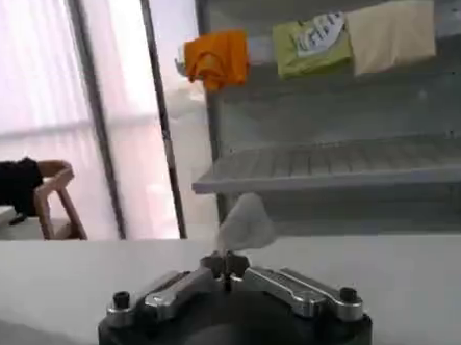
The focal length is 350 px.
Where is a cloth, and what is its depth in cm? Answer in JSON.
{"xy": [216, 53], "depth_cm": 95.7}
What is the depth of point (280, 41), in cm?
92.2
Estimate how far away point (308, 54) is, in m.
0.899
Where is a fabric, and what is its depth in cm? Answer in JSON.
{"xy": [392, 26], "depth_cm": 84.4}
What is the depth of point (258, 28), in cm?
129.7
